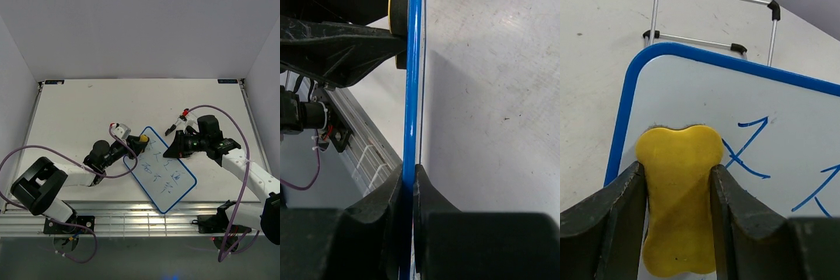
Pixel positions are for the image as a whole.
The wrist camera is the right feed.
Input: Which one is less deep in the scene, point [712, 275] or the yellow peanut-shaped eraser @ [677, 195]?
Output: The nearer one is the yellow peanut-shaped eraser @ [677, 195].
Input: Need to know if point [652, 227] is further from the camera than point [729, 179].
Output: yes
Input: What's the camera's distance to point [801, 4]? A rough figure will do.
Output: I'd say 63 centimetres.
